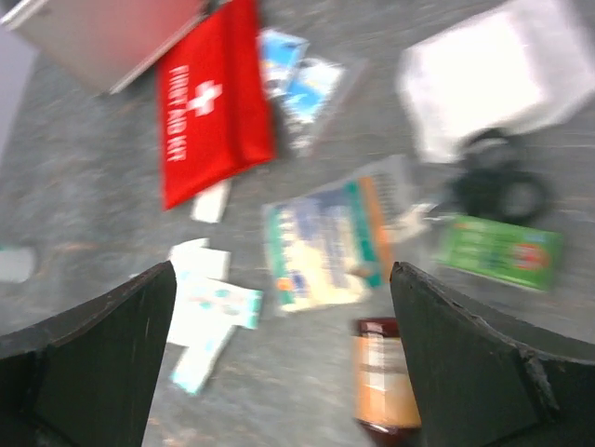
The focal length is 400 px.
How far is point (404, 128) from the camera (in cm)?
29.7
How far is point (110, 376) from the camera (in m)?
0.095
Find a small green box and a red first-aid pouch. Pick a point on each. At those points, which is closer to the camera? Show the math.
Small green box: at (497, 250), depth ≈ 23.6 cm
Red first-aid pouch: at (215, 111), depth ≈ 36.5 cm
Comparison: 23.6 < 36.5
Closer to the camera: small green box
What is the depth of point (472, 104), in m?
0.265
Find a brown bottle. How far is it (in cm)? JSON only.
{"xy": [388, 413], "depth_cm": 23.0}
